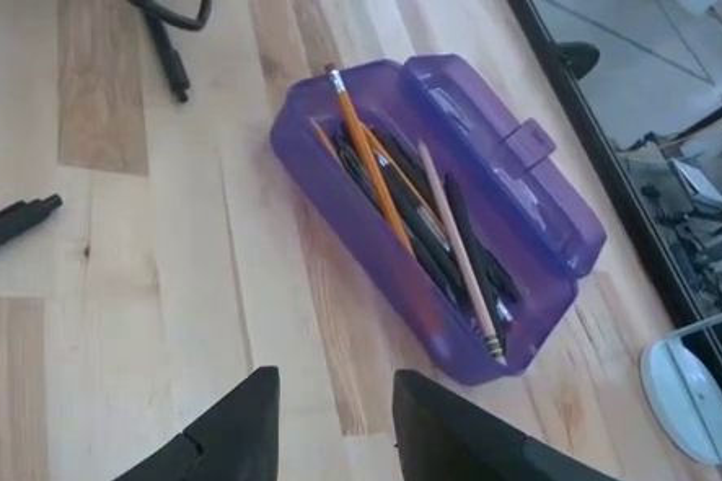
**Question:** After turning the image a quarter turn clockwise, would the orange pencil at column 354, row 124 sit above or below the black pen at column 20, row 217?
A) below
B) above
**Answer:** A

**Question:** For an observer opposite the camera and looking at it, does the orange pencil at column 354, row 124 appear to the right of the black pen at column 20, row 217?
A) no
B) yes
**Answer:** A

